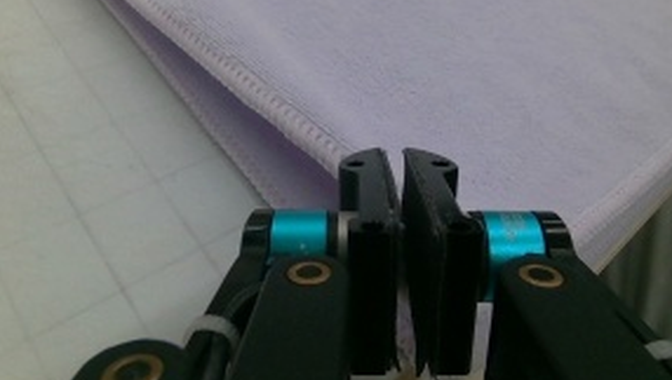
Find the depth of the surface at (412,202).
a: 3.7in
b: 1.7in
a: 3.7in

How much extra depth does the surface at (172,221) have over the surface at (424,193)?
a: 3.4in
b: 1.7in
b: 1.7in

Estimate the real-world distance between the surface at (172,130) and the surface at (424,193).
a: 6.7in
b: 3.5in
b: 3.5in

What's the distance from my viewpoint to the surface at (473,5)?
a: 8.6in
b: 14.3in
c: 3.2in
d: 5.2in
a: 8.6in

I'd like to know the distance between the surface at (252,270) and the surface at (412,202).
a: 2.2in
b: 1.3in
b: 1.3in

Which has more distance from the camera: the surface at (125,231) or the surface at (172,130)?
a: the surface at (125,231)
b: the surface at (172,130)
b: the surface at (172,130)

Give me the range from the camera to the surface at (252,270).
a: 3.1in
b: 1.8in
a: 3.1in

